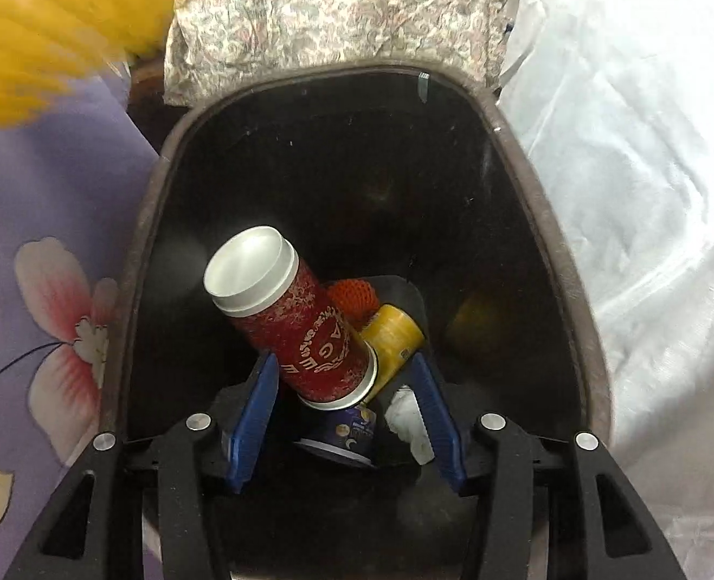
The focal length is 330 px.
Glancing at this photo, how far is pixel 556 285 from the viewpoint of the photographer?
11.8 cm

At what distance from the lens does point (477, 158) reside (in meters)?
0.178

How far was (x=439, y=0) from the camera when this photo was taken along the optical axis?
356 millimetres

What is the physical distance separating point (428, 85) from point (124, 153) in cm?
21.2

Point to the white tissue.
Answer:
[406,419]

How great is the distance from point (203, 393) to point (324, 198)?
0.194 meters

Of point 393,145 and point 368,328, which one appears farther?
point 368,328

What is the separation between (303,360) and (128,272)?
14.0 centimetres

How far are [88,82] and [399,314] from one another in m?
0.351

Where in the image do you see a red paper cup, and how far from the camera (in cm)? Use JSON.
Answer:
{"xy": [290, 319], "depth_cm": 21.2}

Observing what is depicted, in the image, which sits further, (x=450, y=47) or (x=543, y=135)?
(x=450, y=47)

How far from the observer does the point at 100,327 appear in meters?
0.165

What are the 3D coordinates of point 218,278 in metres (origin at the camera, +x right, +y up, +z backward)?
(-0.088, 0.006, -0.199)

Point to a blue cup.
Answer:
(345, 430)

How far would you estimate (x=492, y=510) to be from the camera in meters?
0.050

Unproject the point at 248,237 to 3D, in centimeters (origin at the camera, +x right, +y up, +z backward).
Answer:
(-7.1, 3.4, -20.9)

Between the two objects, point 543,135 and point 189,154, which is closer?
point 189,154

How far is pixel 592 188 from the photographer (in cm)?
18.9

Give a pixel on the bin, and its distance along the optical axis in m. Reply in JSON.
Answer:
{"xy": [139, 248], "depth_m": 0.143}

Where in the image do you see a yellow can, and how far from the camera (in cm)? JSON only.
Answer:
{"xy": [393, 340], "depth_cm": 34.9}

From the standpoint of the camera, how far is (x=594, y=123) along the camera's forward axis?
166 mm

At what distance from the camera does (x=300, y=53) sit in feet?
1.453
